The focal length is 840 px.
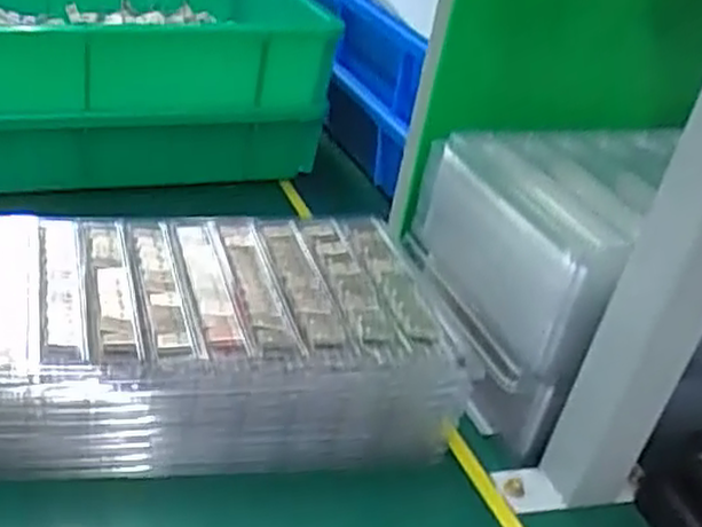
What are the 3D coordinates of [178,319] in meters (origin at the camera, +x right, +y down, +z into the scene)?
(-0.094, 0.030, 0.448)

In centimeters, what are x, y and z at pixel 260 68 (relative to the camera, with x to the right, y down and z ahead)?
(-7.8, -16.1, 70.9)

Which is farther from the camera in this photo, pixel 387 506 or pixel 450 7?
pixel 450 7

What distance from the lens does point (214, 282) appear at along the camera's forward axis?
19.02 inches

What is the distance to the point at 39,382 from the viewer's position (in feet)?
1.284

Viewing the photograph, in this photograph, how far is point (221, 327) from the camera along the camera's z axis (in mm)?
451

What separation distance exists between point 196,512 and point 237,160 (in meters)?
0.385

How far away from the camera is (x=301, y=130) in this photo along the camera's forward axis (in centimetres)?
75.7

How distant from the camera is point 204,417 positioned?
428 millimetres

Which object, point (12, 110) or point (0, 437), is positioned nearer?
point (0, 437)

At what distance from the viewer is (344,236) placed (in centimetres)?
55.3

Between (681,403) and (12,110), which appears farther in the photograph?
(12,110)

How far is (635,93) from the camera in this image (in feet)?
2.364

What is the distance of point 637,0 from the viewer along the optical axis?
65.4 centimetres

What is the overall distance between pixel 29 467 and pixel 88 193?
14.25 inches

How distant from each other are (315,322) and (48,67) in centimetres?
33.0

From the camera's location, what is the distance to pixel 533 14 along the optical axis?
624 mm

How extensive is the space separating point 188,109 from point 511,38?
254mm

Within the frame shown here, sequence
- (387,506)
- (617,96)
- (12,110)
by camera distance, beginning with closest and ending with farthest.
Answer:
1. (387,506)
2. (12,110)
3. (617,96)

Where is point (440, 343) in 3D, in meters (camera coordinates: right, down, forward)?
(0.046, 0.044, 0.469)

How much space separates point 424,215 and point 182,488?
0.817 feet

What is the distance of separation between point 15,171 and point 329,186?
29.1cm

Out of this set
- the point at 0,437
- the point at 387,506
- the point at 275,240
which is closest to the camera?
the point at 0,437
